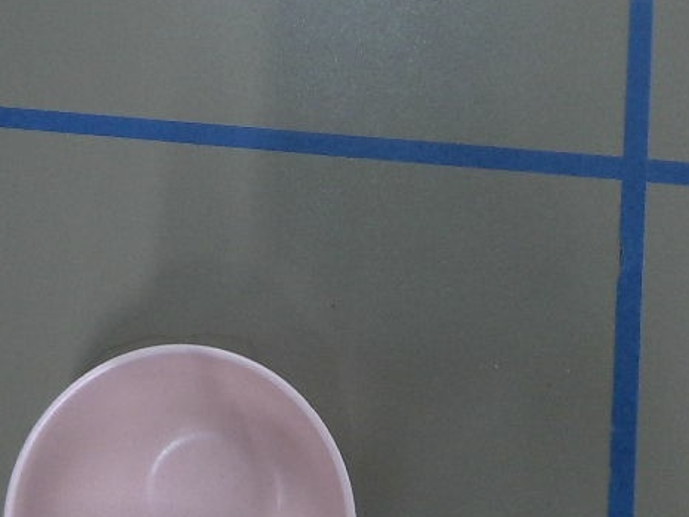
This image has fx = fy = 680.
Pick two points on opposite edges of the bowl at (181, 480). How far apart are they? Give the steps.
Actual size: about 11.5 cm
Opposite edges: (12, 475), (348, 475)
Size in the image = 348 - 12 = 336 px
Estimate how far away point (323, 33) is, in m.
0.312
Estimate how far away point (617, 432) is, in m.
0.276
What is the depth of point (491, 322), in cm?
28.7
